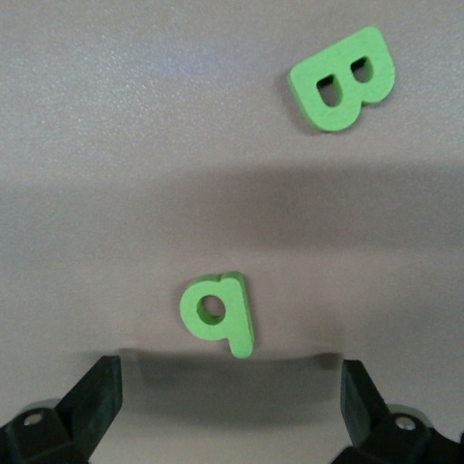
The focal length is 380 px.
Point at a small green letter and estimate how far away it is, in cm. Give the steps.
Position in the image: (234, 326)
Endpoints: (184, 323), (249, 312)
Apparent size = √((249 − 184)² + (323 − 312)²) = 66 px
Actual size ≈ 2.5 cm
Distance from the camera = focal length × actual size ÷ apparent size = 380 × 2.5 ÷ 66 = 14.4 cm
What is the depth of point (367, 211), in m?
0.14
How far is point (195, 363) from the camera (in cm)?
15.0
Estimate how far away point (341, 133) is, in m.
0.13
